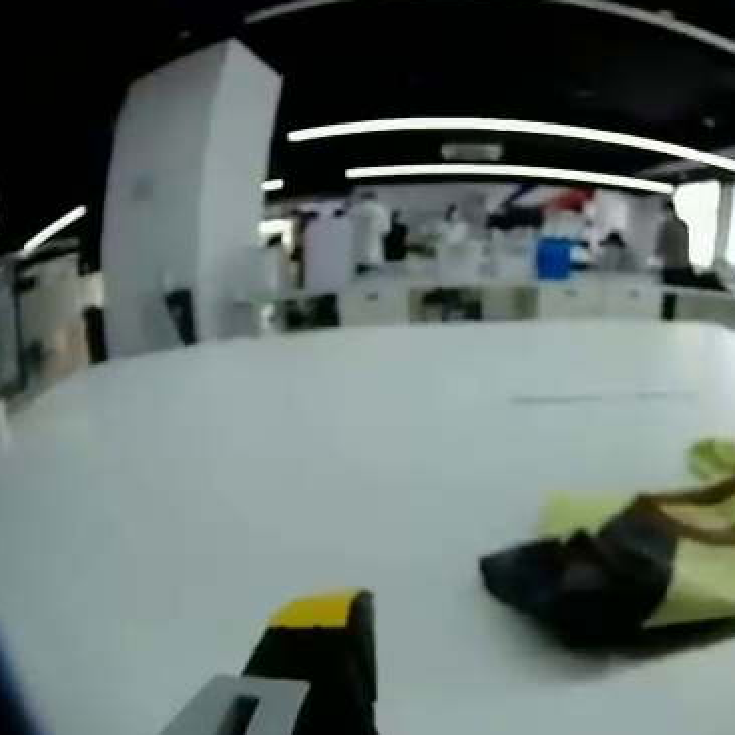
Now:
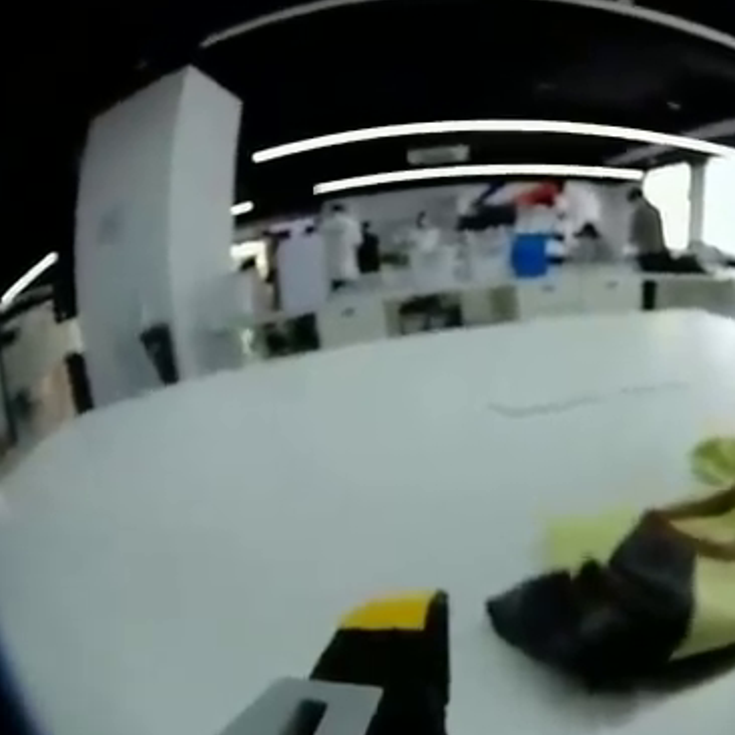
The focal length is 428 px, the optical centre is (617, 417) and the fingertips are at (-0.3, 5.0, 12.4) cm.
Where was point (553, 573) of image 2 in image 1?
[545, 540]
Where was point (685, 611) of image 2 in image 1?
[663, 582]
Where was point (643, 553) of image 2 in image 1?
[630, 530]
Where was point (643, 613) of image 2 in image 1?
[624, 578]
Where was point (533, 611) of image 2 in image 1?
[522, 571]
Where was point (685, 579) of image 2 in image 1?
[668, 555]
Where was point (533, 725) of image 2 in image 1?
[513, 673]
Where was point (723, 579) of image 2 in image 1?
[704, 560]
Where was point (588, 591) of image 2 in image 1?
[575, 555]
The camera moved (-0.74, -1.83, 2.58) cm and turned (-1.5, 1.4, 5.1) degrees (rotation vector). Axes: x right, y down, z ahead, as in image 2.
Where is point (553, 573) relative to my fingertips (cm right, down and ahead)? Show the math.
In image 1: (545, 540)
Lens distortion: too large to triangulate
Depth: about 25.4 cm
Right of the camera: about -4.1 cm
Down from the camera: about 9.8 cm
From the fingertips = (right, down, depth) - fingertips = (-4.1, 9.8, 25.4) - (-0.3, 5.0, 12.4) = (-3.8, 4.8, 13.0) cm
If I closed now, would that point be between the fingertips? no
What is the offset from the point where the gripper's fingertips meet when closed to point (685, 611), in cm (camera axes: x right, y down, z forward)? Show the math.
In image 1: (663, 582)
Lens distortion: too large to triangulate
Depth: about 21.2 cm
Right of the camera: about 3.7 cm
Down from the camera: about 10.5 cm
From the fingertips = (right, down, depth) - fingertips = (3.7, 10.5, 21.2) - (-0.3, 5.0, 12.4) = (4.0, 5.5, 8.8) cm
If I closed now, would that point be between the fingertips? no
